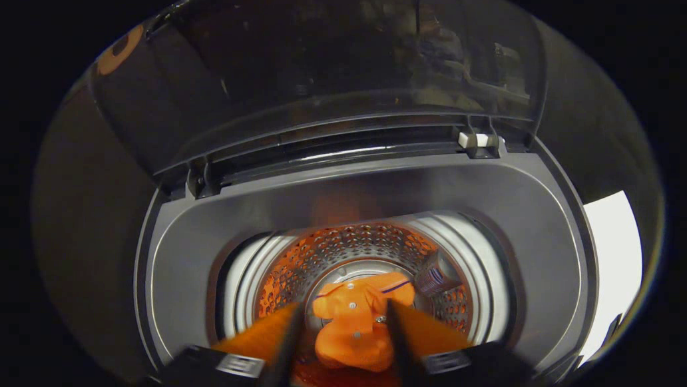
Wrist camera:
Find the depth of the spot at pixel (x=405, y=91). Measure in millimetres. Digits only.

160

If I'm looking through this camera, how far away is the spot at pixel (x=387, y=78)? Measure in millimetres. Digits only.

151

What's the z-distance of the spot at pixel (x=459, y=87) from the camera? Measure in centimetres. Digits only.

15.2

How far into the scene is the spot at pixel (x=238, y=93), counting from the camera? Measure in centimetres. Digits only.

14.8

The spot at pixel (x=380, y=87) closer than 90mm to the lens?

no

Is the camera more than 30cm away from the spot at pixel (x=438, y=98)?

no

